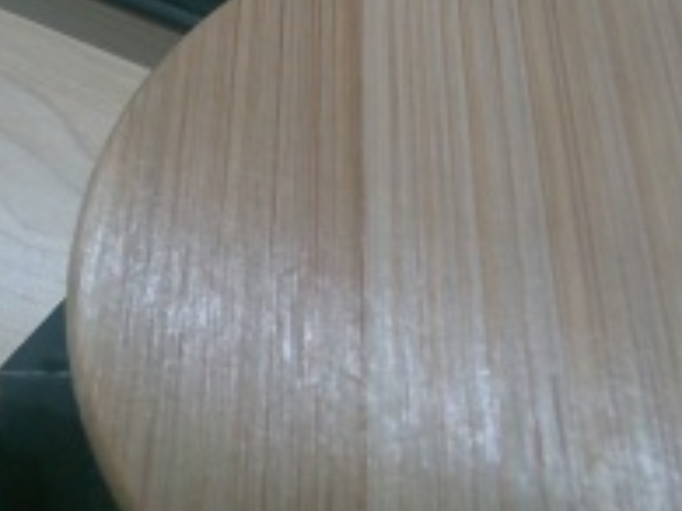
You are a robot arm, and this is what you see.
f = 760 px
How far back from the lens is the round wooden lid at (x=515, y=260)? Roughly is fine.
Answer:
5 cm
Quick one: the point at (x=47, y=106) nearer the lens than the point at (x=456, y=57)?
Answer:
no
How far does the camera sit from the point at (x=78, y=43)? Roughly is fine.
Answer:
22 cm
